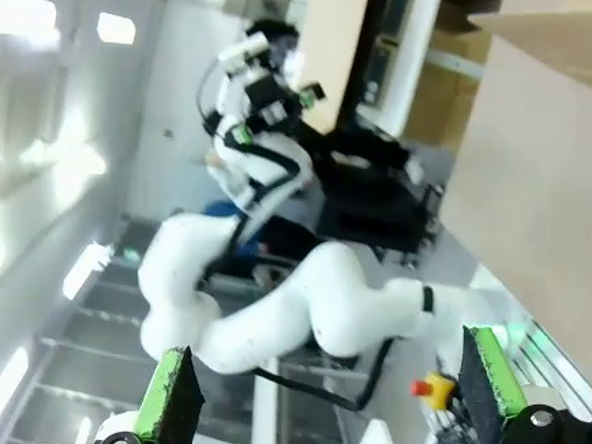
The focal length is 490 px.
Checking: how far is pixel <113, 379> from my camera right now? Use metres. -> Approximately 3.531 metres.
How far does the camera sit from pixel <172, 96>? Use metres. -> Approximately 5.569 metres.
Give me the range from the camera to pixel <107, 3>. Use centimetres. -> Approximately 345.7 centimetres.
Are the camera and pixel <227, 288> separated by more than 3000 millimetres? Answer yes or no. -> Yes.
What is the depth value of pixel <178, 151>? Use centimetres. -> Approximately 576.7 centimetres.
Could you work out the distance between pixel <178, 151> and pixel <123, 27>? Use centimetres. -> Approximately 197.5 centimetres.
